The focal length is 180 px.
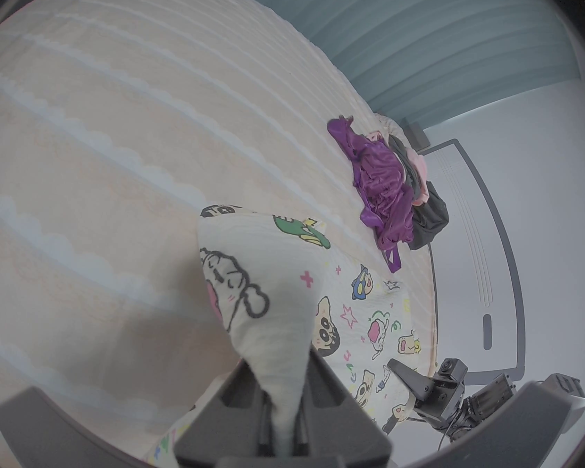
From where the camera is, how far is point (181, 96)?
0.439ft

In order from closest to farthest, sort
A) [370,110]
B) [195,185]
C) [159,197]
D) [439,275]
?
1. [159,197]
2. [195,185]
3. [439,275]
4. [370,110]

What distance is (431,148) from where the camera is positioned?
1104mm

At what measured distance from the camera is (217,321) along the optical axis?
0.366ft

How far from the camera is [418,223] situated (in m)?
0.513

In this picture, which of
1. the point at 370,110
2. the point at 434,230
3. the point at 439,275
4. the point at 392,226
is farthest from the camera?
the point at 370,110

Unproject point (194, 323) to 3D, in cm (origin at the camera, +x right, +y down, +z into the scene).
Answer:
(-6.5, 5.9, 10.0)

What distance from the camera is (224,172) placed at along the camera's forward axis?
5.87 inches

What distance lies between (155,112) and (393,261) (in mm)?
485

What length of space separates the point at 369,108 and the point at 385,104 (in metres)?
0.521

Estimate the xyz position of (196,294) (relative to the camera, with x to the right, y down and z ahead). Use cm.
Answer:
(-6.4, 4.1, 10.7)

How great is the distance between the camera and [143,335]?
76 mm

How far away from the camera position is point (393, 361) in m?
0.166

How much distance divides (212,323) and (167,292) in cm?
3.7

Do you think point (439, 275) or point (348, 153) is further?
point (439, 275)

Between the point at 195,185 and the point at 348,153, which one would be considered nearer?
the point at 195,185

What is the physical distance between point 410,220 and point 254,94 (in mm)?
365

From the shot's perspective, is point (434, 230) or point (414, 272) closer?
point (434, 230)

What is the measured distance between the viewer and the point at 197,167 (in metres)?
0.132

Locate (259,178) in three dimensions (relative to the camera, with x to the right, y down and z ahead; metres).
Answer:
(-0.032, -0.056, 0.176)

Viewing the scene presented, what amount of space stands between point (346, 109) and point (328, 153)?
0.355m

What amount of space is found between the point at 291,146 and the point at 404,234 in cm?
24.6

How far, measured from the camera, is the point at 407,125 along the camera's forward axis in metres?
1.287
